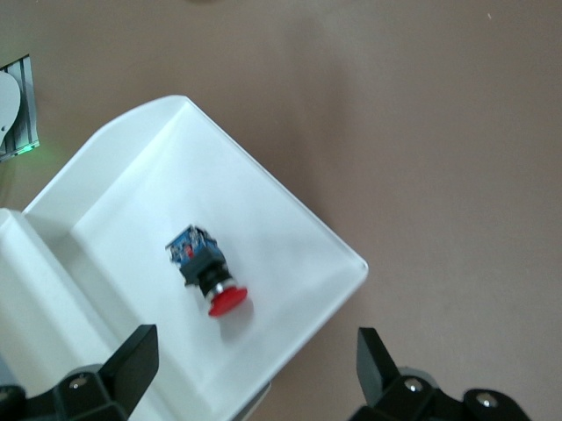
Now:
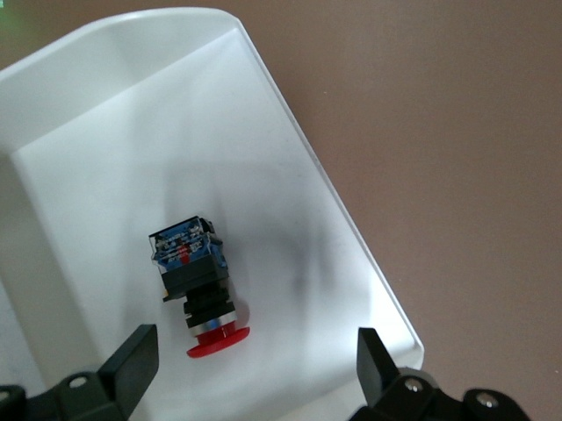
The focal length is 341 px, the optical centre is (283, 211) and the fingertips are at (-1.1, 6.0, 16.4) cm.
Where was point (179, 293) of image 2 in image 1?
[193, 277]
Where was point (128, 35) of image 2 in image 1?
[119, 132]
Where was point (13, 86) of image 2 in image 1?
[57, 190]
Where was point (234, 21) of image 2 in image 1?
[184, 98]
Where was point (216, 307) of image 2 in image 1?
[218, 277]
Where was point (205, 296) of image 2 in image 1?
[209, 273]
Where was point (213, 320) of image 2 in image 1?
[219, 286]
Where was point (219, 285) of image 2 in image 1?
[218, 264]
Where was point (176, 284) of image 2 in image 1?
[190, 272]
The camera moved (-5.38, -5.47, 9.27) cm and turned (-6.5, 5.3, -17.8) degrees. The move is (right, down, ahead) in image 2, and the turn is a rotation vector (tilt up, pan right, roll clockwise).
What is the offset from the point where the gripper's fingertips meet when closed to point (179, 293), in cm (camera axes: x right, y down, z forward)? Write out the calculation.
In image 1: (193, 277)
Lens distortion: small
Corrected for the turn = (193, 277) rotated by (6.5, -5.3, 17.8) degrees = (150, 204)
Shift in y = 204 - 293 = -89 px
Pixels from centre = 204 - 211 = -7 px
Depth = (focal length * move down - pixels from centre * move ahead) / shift = (341 * (-5.47) - (-7) * 9.27) / (-89) = (-1865.27 - (-64.89)) / (-89) = -1800.38 / (-89) = 20.2 cm
Right of the camera = (x - centre x) * depth / focal length = (179 - 283) * 20.2 / 341 = -6.2 cm
Down from the camera = (y - centre y) * depth / focal length = (293 - 211) * 20.2 / 341 = 4.9 cm
Offset = (right, down, depth) - fingertips = (-6.2, 4.9, 20.2) - (-1.1, 6.0, 16.4) = (-5.1, -1.1, 3.8) cm
If I closed now, would that point be between the fingertips? no
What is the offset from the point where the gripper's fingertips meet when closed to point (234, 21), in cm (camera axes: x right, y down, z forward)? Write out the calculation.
In image 1: (184, 98)
Lens distortion: small
Corrected for the turn = (184, 98) rotated by (6.5, -5.3, 17.8) degrees = (192, 17)
Shift in x = 192 - 234 = -42 px
Pixels from centre = 192 - 283 = -91 px
Depth = (focal length * move right - pixels from centre * move ahead) / shift = (341 * (-5.38) - (-91) * 9.27) / (-42) = (-1834.58 - (-843.57)) / (-42) = -991.01 / (-42) = 23.6 cm
Right of the camera ≈ -3.4 cm
Down from the camera ≈ -13.4 cm
Offset = (right, down, depth) - fingertips = (-3.4, -13.4, 23.6) - (-1.1, 6.0, 16.4) = (-2.3, -19.4, 7.2) cm
If I closed now, would that point be between the fingertips? no
